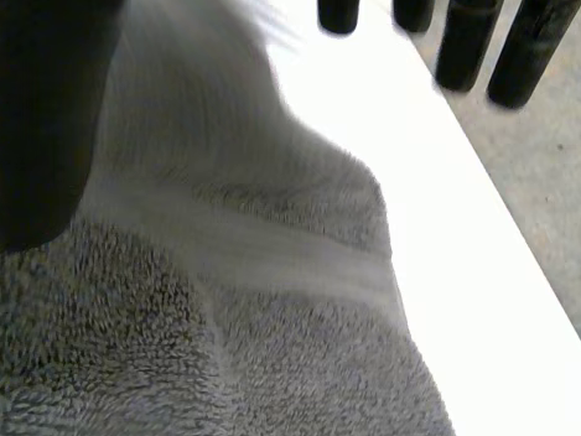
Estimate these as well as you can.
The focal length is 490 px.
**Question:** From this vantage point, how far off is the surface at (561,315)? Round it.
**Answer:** It's roughly 56cm from the lens.

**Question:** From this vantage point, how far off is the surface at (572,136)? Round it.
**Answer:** It's roughly 61cm from the lens.

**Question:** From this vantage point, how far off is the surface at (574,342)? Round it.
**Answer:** It's roughly 54cm from the lens.

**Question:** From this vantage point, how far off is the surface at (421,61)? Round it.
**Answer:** It's roughly 77cm from the lens.

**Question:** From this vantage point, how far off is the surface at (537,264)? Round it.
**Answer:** It's roughly 60cm from the lens.

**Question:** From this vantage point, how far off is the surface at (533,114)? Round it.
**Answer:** It's roughly 65cm from the lens.

